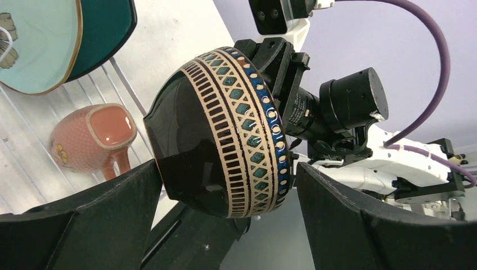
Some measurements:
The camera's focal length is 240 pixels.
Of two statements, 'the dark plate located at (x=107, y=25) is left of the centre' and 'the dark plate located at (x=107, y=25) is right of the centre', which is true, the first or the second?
The first
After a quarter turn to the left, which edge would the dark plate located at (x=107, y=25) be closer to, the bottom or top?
Bottom
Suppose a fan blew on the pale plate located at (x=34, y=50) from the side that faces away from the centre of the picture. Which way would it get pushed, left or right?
Right
